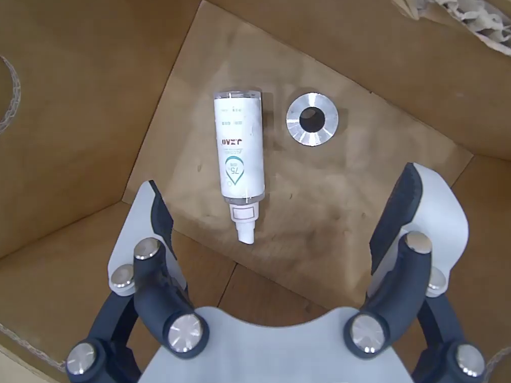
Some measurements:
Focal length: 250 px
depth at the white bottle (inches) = 8.1
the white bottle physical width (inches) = 1.5
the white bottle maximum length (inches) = 5.4
